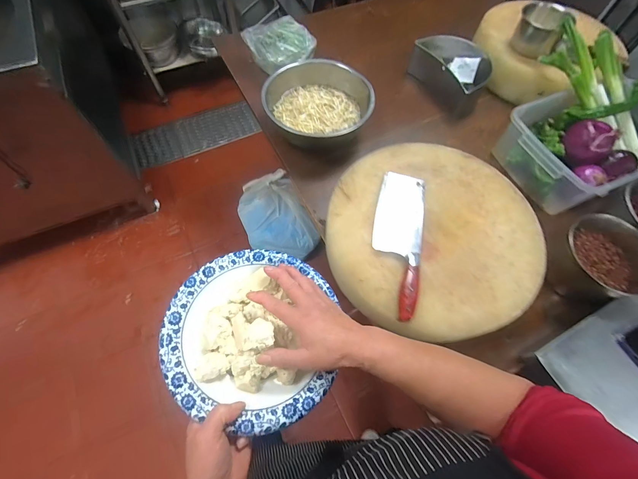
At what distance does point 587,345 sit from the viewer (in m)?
0.485

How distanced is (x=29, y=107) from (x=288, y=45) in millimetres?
967

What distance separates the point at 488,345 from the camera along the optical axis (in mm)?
557

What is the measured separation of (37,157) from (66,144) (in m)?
0.106

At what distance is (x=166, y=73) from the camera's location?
5.510 feet

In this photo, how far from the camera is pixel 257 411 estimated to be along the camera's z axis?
1.056ft

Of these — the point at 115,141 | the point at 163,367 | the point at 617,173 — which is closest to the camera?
the point at 163,367

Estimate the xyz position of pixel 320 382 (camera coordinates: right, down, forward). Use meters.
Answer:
(0.001, 0.168, 0.345)

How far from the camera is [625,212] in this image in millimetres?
577

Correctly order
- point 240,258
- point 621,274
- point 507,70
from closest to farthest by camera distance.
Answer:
point 240,258 → point 621,274 → point 507,70

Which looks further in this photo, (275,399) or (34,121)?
(34,121)

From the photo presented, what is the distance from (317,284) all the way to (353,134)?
48.9 centimetres

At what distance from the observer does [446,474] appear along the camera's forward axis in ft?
0.713

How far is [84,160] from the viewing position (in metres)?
1.224

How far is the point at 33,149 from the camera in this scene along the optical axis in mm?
1107

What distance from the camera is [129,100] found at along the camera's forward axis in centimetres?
173.4

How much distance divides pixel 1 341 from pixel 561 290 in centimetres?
181.4

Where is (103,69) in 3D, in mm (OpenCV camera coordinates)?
(-1192, -940, 1637)

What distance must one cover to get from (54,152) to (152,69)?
775 mm

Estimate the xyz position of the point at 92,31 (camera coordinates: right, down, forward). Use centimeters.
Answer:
(-120.9, -110.9, 157.5)

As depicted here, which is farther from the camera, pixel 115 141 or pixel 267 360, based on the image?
pixel 115 141

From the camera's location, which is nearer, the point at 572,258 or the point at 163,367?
the point at 163,367

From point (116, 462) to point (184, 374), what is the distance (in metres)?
1.112
